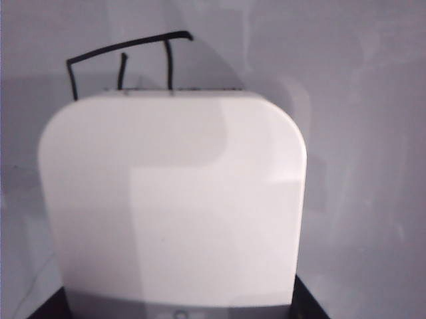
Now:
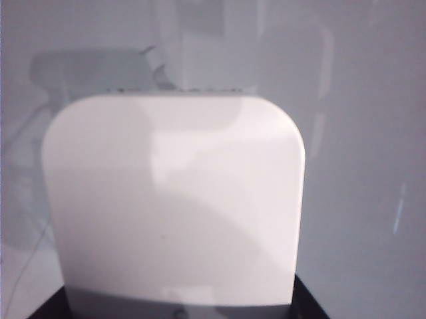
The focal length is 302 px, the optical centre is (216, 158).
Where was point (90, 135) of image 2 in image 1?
moved
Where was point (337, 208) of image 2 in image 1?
out of view
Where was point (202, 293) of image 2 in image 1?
moved
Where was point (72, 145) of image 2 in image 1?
moved
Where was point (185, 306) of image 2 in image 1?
moved
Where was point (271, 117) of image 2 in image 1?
moved
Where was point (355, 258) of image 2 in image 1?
out of view
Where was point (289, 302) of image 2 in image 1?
on the gripper
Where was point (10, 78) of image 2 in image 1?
out of view
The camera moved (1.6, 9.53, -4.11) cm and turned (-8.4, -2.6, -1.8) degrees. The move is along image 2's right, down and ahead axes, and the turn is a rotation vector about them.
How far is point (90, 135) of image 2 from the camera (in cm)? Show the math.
Match in image 1: it moved, so can't triangulate
Depth by eye ≈ 7.0 cm
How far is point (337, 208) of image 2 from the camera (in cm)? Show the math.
Match in image 1: out of view, so can't triangulate
Depth by eye ≈ 25.0 cm
